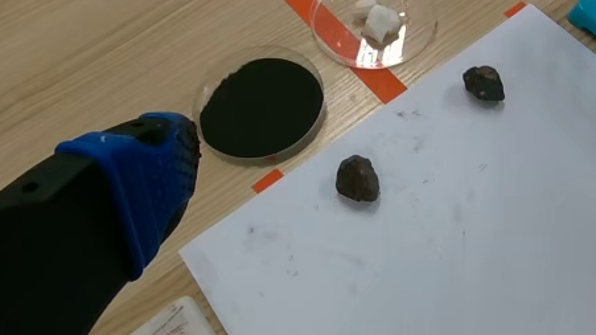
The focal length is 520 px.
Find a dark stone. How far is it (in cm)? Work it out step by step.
Position in the image: (356, 182)
Endpoints: (357, 155), (357, 200)
Size in pixels = 200 - 155 = 45 px
Physical size: about 2.7 cm
Depth = focal length * physical size / size in pixels = 520 * 2.7 / 45 = 31.2 cm
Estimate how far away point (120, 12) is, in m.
0.41
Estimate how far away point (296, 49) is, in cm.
38.0
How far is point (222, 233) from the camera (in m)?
0.32
